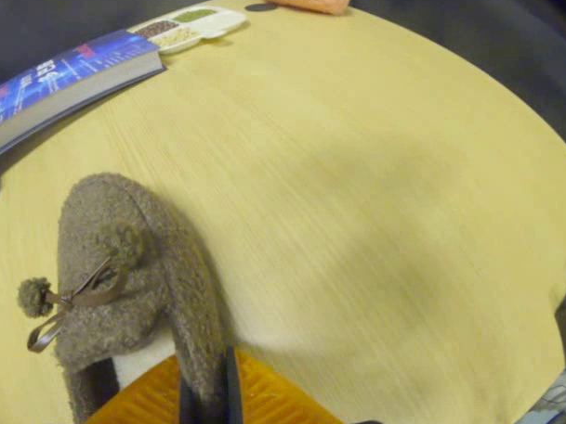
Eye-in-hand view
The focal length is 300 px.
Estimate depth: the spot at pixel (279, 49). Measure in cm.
33.1
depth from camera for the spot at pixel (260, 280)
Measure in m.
0.191
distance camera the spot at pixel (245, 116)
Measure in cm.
26.6
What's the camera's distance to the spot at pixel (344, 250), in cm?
20.1
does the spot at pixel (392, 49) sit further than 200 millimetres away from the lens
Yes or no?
yes
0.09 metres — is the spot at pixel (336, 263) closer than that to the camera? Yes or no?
no
